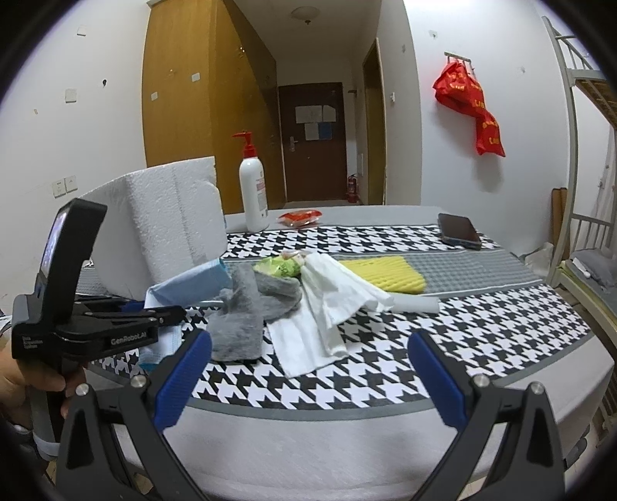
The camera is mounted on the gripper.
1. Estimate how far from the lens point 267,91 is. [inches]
98.9 inches.
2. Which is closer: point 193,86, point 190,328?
Point 190,328.
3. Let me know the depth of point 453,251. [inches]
12.9 inches.
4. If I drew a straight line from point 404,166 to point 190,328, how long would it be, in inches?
65.3 inches.
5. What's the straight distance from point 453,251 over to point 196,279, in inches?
14.2 inches.
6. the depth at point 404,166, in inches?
57.8 inches.
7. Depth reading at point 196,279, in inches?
7.6 inches.
